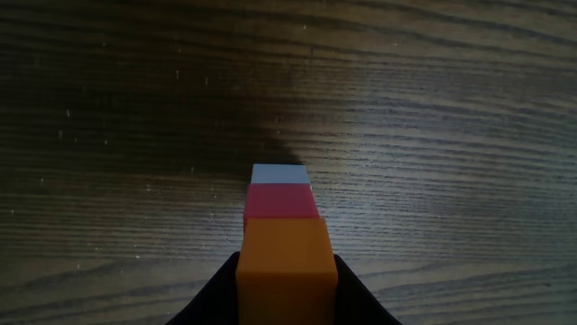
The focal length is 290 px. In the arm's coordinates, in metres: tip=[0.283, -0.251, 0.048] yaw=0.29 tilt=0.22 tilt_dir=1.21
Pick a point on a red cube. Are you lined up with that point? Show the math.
Red cube: at (280, 200)
Spot straight below the gripper: (282, 271)
Gap right in the picture ≈ 0.000 m
Gap up in the picture ≈ 0.018 m
Picture right, in the arm's axes = (cos(yaw), sin(yaw)) = (cos(0.29), sin(0.29)) = (0.958, 0.286)
Picture up, in the arm's axes = (-sin(yaw), cos(yaw)) = (-0.286, 0.958)
Move = gap right × picture right + gap up × picture up = 0.000 × (0.958, 0.286) + 0.018 × (-0.286, 0.958) = (-0.005, 0.017) m
Goal = tip + move = (0.283, -0.251) + (-0.005, 0.017) = (0.278, -0.234) m
Length of the move = √((-0.005)² + 0.017²) = 0.018 m
Lined up (within 0.02 m)? 0.018 < 0.02, so yes
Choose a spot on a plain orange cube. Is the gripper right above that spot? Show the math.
Plain orange cube: at (286, 253)
Spot straight below the gripper: (282, 271)
Gap right in the picture ≈ 0.000 m
Gap up in the picture ≈ 0.016 m
Picture right, in the arm's axes = (cos(yaw), sin(yaw)) = (cos(0.29), sin(0.29)) = (0.958, 0.286)
Picture up, in the arm's axes = (-sin(yaw), cos(yaw)) = (-0.286, 0.958)
Move = gap right × picture right + gap up × picture up = 0.000 × (0.958, 0.286) + 0.016 × (-0.286, 0.958) = (-0.005, 0.015) m
Goal = tip + move = (0.283, -0.251) + (-0.005, 0.015) = (0.278, -0.236) m
Length of the move = √((-0.005)² + 0.015²) = 0.016 m
Lined up (within 0.02 m)? 0.016 < 0.02, so yes
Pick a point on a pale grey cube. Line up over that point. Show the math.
Pale grey cube: at (278, 174)
Spot straight below the gripper: (282, 271)
Gap right in the picture ≈ 0.001 m
Gap up in the picture ≈ 0.020 m
Picture right, in the arm's axes = (cos(yaw), sin(yaw)) = (cos(0.29), sin(0.29)) = (0.958, 0.286)
Picture up, in the arm's axes = (-sin(yaw), cos(yaw)) = (-0.286, 0.958)
Move = gap right × picture right + gap up × picture up = 0.001 × (0.958, 0.286) + 0.020 × (-0.286, 0.958) = (-0.005, 0.019) m
Goal = tip + move = (0.283, -0.251) + (-0.005, 0.019) = (0.278, -0.232) m
Length of the move = √((-0.005)² + 0.019²) = 0.01965 m
Already lined up (within 0.02 m)? 0.01965 < 0.02, so yes
